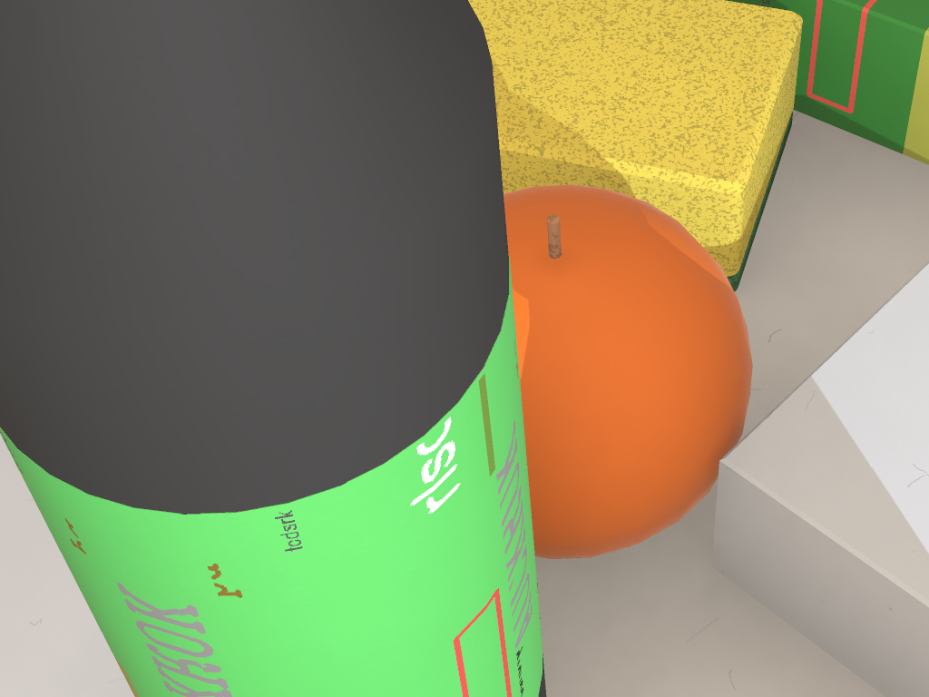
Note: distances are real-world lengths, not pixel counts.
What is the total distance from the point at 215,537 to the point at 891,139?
286 mm

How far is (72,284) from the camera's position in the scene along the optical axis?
0.17 meters

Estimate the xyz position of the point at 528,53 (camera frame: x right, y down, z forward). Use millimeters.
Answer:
(17, -76, 421)

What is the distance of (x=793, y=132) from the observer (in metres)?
0.45

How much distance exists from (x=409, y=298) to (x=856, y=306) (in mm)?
244

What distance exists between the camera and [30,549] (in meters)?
0.38

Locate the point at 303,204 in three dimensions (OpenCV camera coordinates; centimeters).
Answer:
(-1.7, -1.5, 17.4)

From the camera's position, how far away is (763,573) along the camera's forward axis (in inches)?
13.75

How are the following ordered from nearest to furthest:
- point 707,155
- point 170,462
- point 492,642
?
point 170,462 < point 492,642 < point 707,155

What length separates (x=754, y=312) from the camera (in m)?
0.41

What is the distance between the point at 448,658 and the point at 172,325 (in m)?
0.10

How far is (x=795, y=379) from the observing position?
0.40 m

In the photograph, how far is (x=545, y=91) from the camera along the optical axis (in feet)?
1.35

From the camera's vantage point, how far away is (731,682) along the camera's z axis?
0.35 metres

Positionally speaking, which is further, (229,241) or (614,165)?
(614,165)

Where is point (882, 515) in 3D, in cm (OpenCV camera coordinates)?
(8.3, 3.3, 32.1)

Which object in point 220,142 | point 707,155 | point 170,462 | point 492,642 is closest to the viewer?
point 220,142

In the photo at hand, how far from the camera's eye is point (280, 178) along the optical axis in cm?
17.2

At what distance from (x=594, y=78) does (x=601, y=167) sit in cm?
3.0

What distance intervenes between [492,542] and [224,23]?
106 mm

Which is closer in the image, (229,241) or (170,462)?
(229,241)

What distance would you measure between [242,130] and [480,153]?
0.04m
